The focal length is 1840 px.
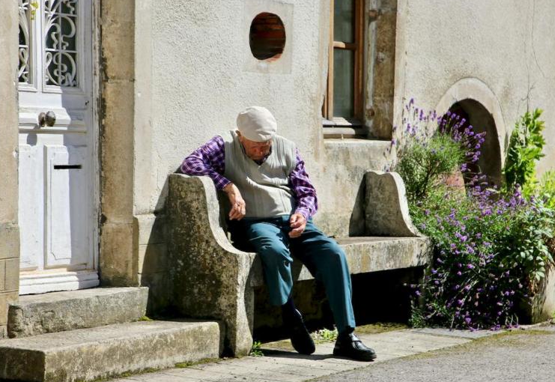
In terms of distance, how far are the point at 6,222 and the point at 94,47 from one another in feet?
5.43

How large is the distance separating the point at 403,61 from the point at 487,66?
2.46m

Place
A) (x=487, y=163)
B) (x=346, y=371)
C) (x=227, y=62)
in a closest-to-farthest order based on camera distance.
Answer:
1. (x=346, y=371)
2. (x=227, y=62)
3. (x=487, y=163)

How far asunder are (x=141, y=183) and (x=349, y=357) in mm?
1681

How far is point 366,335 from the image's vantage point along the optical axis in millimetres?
13146

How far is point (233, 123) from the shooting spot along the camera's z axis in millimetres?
12688

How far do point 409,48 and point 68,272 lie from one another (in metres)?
5.47

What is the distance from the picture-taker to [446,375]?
34.1ft

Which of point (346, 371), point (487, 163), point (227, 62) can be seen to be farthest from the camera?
point (487, 163)

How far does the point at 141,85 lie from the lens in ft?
37.2

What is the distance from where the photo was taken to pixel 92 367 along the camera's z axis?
9.59 m

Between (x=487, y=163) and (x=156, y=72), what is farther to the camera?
(x=487, y=163)

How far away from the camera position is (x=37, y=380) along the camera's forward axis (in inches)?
362

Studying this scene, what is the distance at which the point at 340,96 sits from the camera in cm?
1553

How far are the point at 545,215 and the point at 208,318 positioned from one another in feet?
12.9

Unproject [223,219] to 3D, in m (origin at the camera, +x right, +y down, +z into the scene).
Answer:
(-0.36, 0.19, 12.11)

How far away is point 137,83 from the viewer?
37.0 feet

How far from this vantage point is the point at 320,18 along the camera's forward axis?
14.1 metres

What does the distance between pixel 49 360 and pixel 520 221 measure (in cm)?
570

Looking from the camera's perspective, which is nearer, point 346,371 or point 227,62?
point 346,371

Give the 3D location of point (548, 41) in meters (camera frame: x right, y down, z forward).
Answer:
(2.95, -1.62, 19.96)

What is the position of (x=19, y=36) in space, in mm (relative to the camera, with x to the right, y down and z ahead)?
(-1482, -887, 10537)
